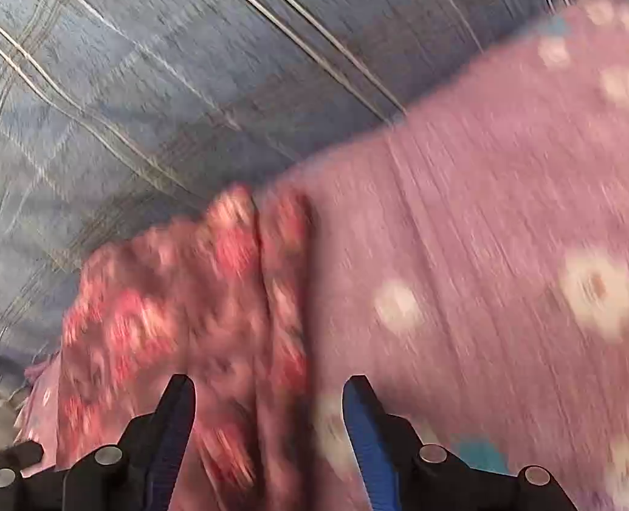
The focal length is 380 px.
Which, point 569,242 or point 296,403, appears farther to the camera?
point 296,403

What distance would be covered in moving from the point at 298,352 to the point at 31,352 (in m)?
0.517

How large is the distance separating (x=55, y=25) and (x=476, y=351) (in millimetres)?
302

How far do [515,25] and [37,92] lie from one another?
33.1cm

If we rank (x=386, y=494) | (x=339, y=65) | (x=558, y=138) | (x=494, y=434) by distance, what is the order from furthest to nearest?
(x=339, y=65), (x=558, y=138), (x=494, y=434), (x=386, y=494)

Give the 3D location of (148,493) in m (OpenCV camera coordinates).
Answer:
(-0.033, 0.049, 0.061)

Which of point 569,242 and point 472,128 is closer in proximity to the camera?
point 569,242

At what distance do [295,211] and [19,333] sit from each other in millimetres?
485

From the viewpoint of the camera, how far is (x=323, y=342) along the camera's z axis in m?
0.151

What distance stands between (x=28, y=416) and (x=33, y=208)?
345mm

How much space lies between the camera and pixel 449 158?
15.4 cm

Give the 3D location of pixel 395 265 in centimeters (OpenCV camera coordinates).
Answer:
(3.2, 0.4, 14.7)

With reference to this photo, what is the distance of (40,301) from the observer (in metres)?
0.360

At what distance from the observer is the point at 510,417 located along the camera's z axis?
0.312ft

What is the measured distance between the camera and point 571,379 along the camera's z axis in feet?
0.292

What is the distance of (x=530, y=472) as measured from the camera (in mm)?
65

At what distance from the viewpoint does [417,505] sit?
6.4cm

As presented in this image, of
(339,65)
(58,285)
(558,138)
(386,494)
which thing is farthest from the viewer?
(58,285)

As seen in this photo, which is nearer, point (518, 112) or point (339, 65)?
point (518, 112)

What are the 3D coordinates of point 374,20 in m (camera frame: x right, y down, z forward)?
(0.039, -0.134, 0.184)

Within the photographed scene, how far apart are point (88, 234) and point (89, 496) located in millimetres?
301

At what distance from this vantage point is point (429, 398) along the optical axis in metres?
0.114

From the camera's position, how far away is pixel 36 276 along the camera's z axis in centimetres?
33.5
